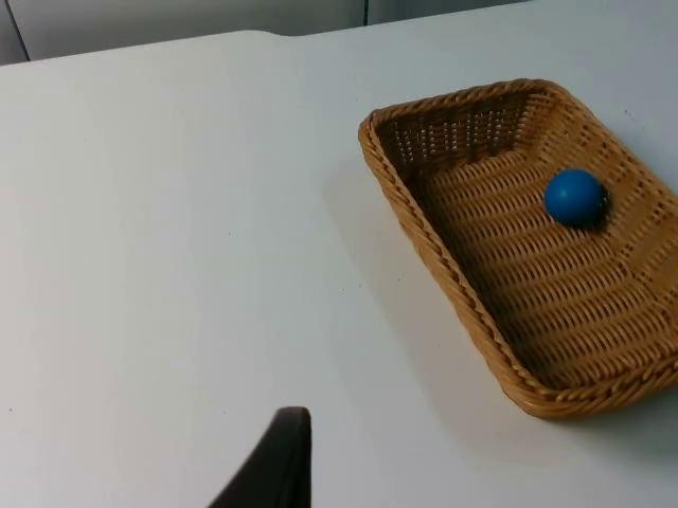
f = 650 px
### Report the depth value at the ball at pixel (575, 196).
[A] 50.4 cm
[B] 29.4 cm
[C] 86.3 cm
[A]

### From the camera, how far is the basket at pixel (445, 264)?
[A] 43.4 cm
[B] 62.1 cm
[A]

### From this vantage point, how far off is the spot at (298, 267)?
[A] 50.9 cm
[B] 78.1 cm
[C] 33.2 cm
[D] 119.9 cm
[A]

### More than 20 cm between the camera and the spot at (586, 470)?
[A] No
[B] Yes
[B]

